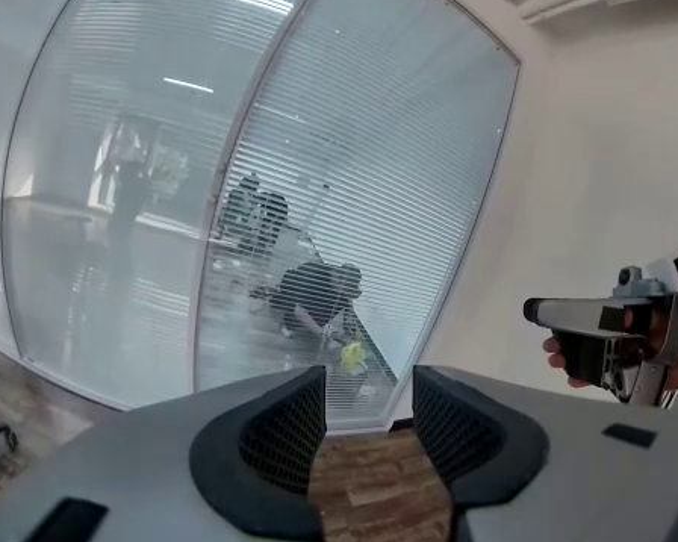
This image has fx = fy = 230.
What's the camera's distance to the spot at [500, 190], in centimetres?

approx. 98.4 cm

What's the camera's distance to the spot at [494, 164], in centimetres?

approx. 94.1 cm

What's the camera's distance to the spot at [360, 359], in centimetres?

approx. 111.1 cm

What's the camera's distance to the spot at [510, 350], in centimetres?

approx. 99.6 cm

What's the camera's distance to the spot at [330, 265], in centimetres?

approx. 92.6 cm

What's the camera's distance to the spot at [376, 280], in centimetres?

approx. 99.6 cm

Give the 3D distance separating the spot at [506, 91] and the spot at [330, 265]. In centimetres, please.

approx. 132.1 cm

Would you say the spot at [506, 91] sits under 65 cm away from the camera? (Y/N)

N

